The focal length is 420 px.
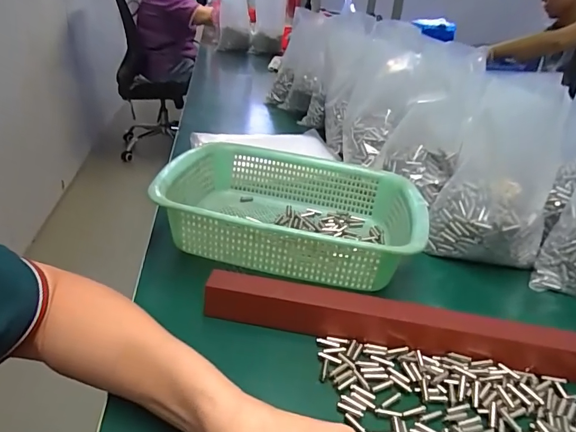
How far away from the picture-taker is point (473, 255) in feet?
1.697

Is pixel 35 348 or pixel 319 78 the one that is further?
pixel 319 78

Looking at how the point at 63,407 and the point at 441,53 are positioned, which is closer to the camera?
the point at 63,407

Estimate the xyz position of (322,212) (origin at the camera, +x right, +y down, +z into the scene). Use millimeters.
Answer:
(50, -5, 595)

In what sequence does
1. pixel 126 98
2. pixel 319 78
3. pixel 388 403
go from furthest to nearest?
pixel 126 98, pixel 319 78, pixel 388 403

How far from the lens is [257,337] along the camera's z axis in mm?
397

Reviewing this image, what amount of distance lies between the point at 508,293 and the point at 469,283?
4.5cm

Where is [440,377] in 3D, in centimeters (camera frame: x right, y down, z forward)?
(13.1, 13.9, 35.9)

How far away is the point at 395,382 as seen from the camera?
13.97 inches

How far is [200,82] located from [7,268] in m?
1.252

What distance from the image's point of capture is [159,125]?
261.7 centimetres

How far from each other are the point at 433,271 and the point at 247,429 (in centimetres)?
37.5

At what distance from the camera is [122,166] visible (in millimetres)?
2495

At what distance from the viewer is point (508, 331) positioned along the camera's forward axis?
37.1 cm

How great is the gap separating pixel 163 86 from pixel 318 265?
218.3 centimetres

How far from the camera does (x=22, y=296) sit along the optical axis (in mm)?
298

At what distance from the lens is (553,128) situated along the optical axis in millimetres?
485

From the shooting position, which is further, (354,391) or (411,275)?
(411,275)

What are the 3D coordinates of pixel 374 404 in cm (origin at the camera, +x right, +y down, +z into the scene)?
(6.9, 15.0, 33.4)

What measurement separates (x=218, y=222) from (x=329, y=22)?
0.813 metres

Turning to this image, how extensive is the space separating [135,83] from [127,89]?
7.3 centimetres

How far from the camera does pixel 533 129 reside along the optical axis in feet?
1.622

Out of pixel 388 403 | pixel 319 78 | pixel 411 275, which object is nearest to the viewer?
pixel 388 403
